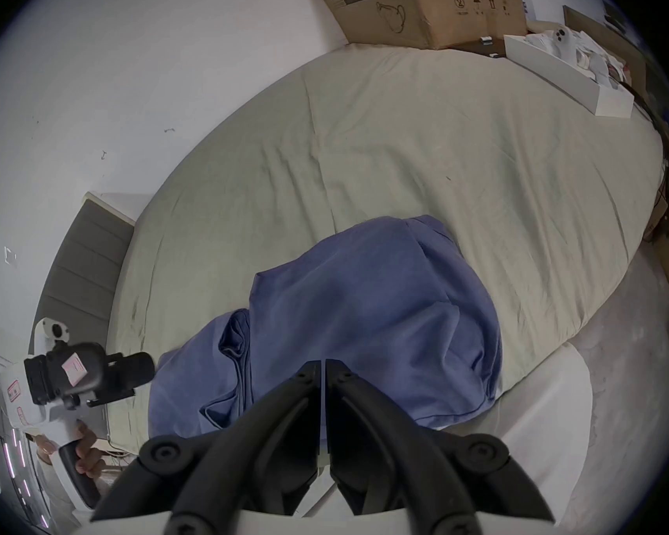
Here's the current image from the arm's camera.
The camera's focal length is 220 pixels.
Q: distance between the surface at (133,352) and the surface at (337,94)?
Answer: 29.7 inches
closer one? the surface at (187,261) / the surface at (365,131)
Answer: The surface at (365,131)
Depth order question: does the surface at (175,324) come after the surface at (133,352) going away from the camera?
Answer: No
I need to know: is the surface at (459,238) over 20 inches from the camera?
Answer: No
The surface at (220,237) and the surface at (337,94): which is further from the camera?
Answer: The surface at (337,94)
Checking: how far is the surface at (220,237) from the surface at (175,324)?
Answer: 6.6 inches
